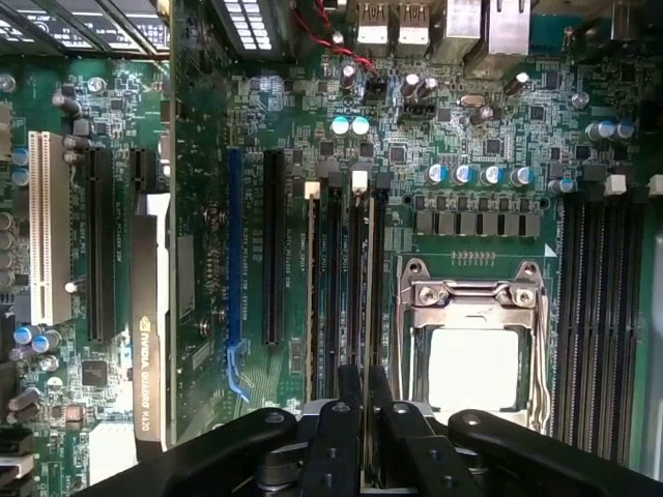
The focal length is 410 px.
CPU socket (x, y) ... column 471, row 358
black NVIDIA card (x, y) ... column 147, row 342
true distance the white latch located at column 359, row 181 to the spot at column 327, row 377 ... 9.3 cm
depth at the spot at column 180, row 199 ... 12.7 cm
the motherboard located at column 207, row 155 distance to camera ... 15.1 cm
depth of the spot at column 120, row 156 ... 19.1 cm
